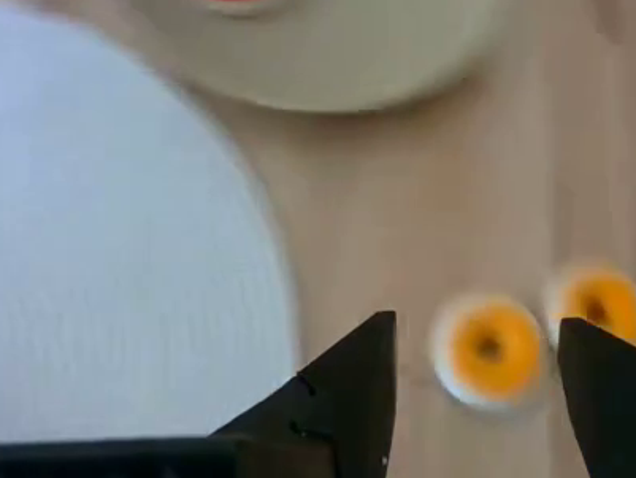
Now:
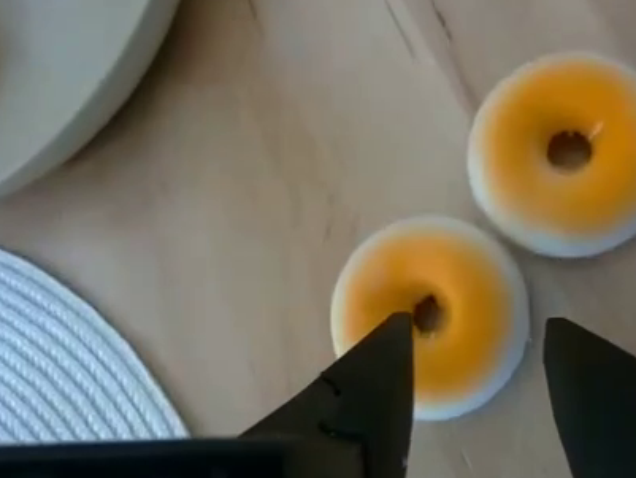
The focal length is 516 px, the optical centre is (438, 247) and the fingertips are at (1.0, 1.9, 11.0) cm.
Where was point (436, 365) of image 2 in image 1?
[487, 376]
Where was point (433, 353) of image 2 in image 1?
[485, 370]
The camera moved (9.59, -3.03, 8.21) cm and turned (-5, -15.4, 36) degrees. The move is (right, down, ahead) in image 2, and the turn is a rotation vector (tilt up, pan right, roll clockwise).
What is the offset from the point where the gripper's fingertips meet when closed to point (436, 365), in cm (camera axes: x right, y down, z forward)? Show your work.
Same point in image 1: (487, 376)
Lens distortion: small
Corrected for the turn = (487, 376) rotated by (5, 15.4, -36) degrees = (682, 239)
Parallax in x = 682 - 436 = 246 px
Pixels from centre = 682 - 438 = 244 px
Depth = (focal length × move right - pixels from centre × move ahead) / parallax = (516 × 9.59 - 244 × 8.21) / 246 = (4948.44 - 2003.24) / 246 = 2945.2 / 246 = 12.0 cm
Right of the camera = (x - centre x) × depth / focal length = (436 - 438) × 12.0 / 516 = 0.0 cm
Down from the camera = (y - centre y) × depth / focal length = (365 - 247) × 12.0 / 516 = 2.7 cm
Offset = (right, down, depth) - fingertips = (0.0, 2.7, 12.0) - (1.0, 1.9, 11.0) = (-1.0, 0.8, 1.0) cm
Between the fingers? maybe
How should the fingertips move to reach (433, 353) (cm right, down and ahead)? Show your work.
Same point in image 1: (485, 370)
Lens distortion: small
Corrected for the turn = (485, 370) rotated by (5, 15.4, -36) degrees = (677, 235)
Parallax in x = 677 - 433 = 244 px
Pixels from centre = 677 - 438 = 239 px
Depth = (focal length × move right - pixels from centre × move ahead) / parallax = (516 × 9.59 - 239 × 8.21) / 244 = (4948.44 - 1962.19) / 244 = 2986.25 / 244 = 12.2 cm
Right of the camera = (x - centre x) × depth / focal length = (433 - 438) × 12.2 / 516 = -0.1 cm
Down from the camera = (y - centre y) × depth / focal length = (353 - 247) × 12.2 / 516 = 2.5 cm
Offset = (right, down, depth) - fingertips = (-0.1, 2.5, 12.2) - (1.0, 1.9, 11.0) = (-1.1, 0.6, 1.2) cm
Between the fingers? maybe
